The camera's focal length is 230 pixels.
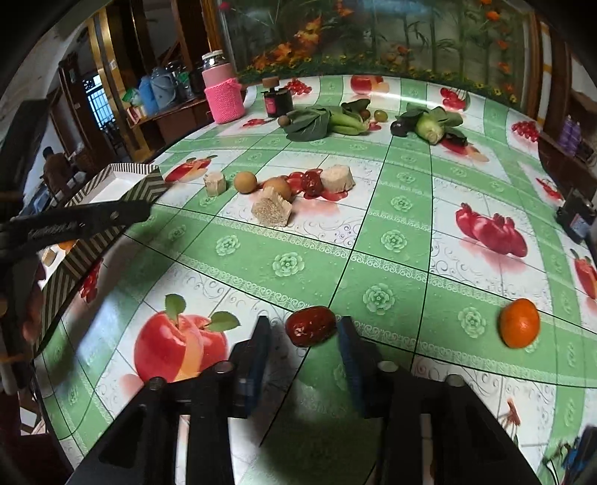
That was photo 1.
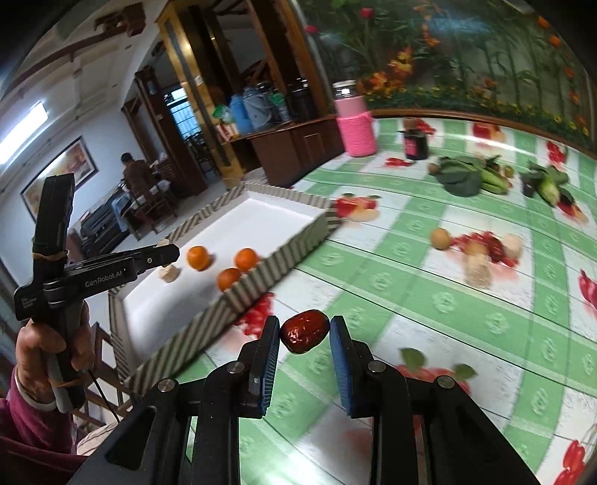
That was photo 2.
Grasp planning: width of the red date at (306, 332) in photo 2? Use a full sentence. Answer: The red date at (306, 332) in photo 2 measures 2.8 centimetres across.
